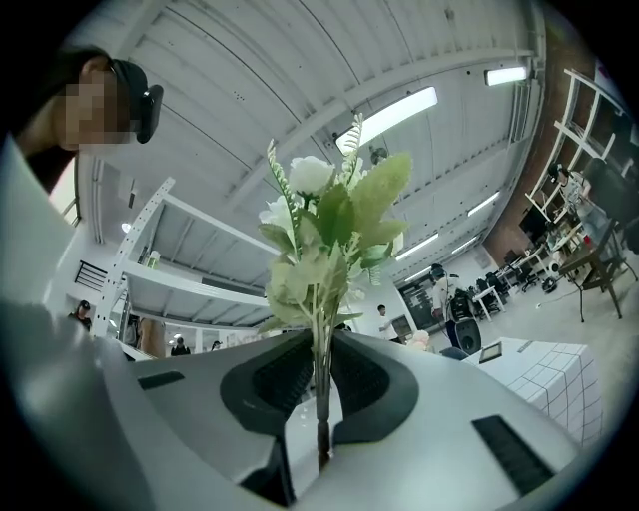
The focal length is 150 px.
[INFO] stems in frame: Yes
